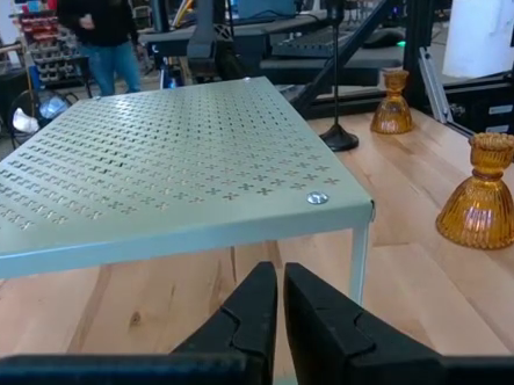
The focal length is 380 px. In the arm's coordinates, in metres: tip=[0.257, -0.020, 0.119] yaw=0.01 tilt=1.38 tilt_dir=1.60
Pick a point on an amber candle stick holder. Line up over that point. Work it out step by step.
Amber candle stick holder: pixel (476, 222)
Spot straight below the gripper: below the image
Error right in the image ~ 0.187 m
Error up in the image ~ 0.203 m
Image right, in the arm's axes = (cos(yaw), sin(yaw)) = (cos(0.01), sin(0.01)) = (1.000, 0.010)
Image up, in the arm's axes = (-sin(yaw), cos(yaw)) = (-0.010, 1.000)
Move = error right * image right + error up * image up = 0.187 * (1.000, 0.010) + 0.203 * (-0.010, 1.000) = (0.185, 0.205) m
Target = tip + move = (0.257, -0.020) + (0.185, 0.205) = (0.442, 0.185) m
Distance to move = sqrt(0.185**2 + 0.205**2) = 0.276 m
Already lined up (within 0.02 m)? 0.276 >= 0.02, so no
